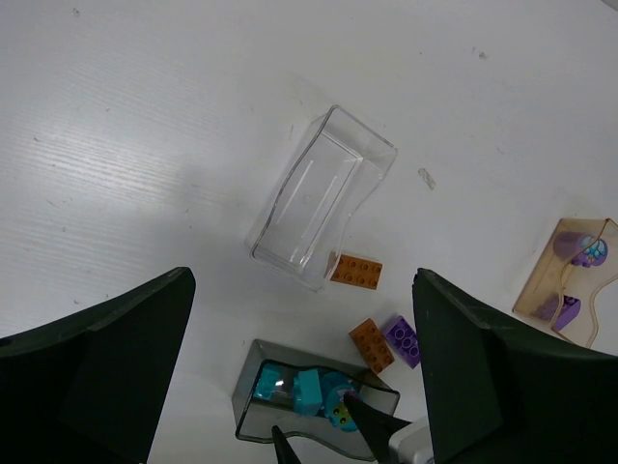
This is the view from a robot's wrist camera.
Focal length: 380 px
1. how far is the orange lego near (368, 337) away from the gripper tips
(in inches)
12.6
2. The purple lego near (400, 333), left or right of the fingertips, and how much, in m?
right 0.112
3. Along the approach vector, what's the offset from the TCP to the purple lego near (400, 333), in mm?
113
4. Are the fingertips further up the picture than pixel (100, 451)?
yes
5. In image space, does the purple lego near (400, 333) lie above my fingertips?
no
